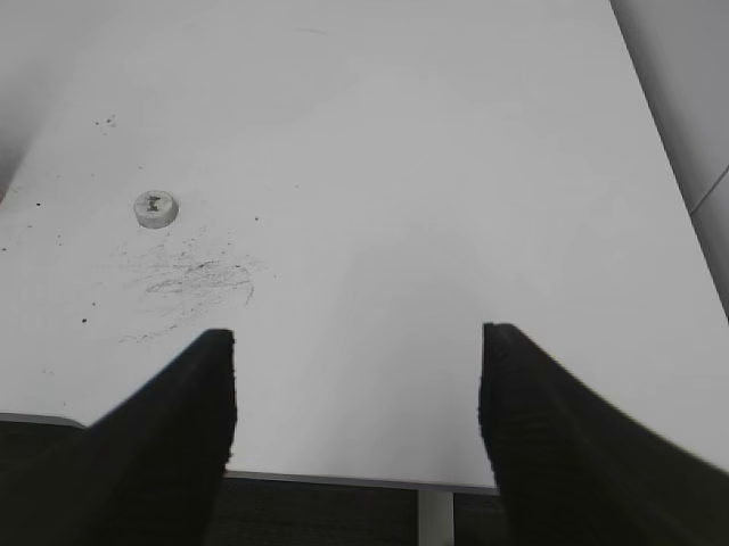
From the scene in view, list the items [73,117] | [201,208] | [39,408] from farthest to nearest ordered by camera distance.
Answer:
[73,117]
[201,208]
[39,408]

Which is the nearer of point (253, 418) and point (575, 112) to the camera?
point (253, 418)

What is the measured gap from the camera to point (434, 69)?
55.3 centimetres

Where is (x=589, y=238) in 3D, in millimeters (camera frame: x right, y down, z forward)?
(174, -11, 439)

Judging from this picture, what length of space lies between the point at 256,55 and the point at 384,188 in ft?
0.688

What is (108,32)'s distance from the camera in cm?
56.2

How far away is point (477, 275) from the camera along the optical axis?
16.30 inches

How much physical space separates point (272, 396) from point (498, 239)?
207mm

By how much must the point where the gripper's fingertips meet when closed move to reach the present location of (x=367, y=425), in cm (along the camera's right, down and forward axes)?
(0.1, 8.2, 22.6)

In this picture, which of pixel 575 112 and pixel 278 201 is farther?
pixel 575 112

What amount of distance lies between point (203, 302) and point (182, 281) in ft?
0.078

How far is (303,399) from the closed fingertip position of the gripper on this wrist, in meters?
0.246

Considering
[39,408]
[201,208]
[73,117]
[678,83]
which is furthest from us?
[678,83]

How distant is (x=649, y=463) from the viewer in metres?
0.071

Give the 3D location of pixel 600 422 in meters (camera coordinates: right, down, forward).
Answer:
(0.034, 0.025, 0.081)

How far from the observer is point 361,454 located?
337 millimetres

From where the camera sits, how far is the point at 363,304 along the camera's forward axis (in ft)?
1.298

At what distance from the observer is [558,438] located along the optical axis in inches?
3.21

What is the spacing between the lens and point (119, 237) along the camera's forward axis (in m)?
0.419

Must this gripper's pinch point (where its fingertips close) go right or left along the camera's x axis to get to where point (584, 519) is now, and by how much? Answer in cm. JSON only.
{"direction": "right", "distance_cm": 2.9}

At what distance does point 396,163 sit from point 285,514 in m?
0.855

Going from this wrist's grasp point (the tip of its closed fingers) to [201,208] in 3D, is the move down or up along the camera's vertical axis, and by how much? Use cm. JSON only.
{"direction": "up", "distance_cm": 6.0}

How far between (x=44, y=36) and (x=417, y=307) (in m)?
0.460

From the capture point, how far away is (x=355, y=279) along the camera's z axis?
0.408 m

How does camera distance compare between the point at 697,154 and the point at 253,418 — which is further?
the point at 697,154

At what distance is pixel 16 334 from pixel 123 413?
1.135 feet

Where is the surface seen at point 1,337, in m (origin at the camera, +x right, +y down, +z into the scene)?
(-0.239, 0.055, 0.368)
